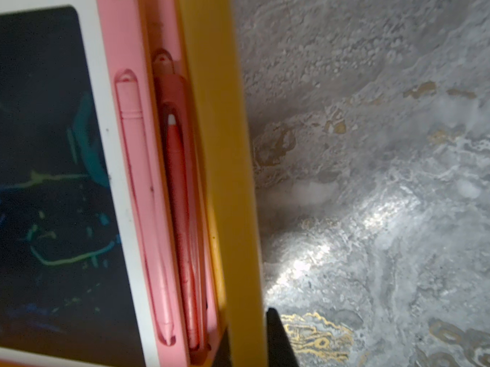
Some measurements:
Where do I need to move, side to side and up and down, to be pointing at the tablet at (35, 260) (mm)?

left 110, up 5

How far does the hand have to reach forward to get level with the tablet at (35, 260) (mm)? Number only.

28

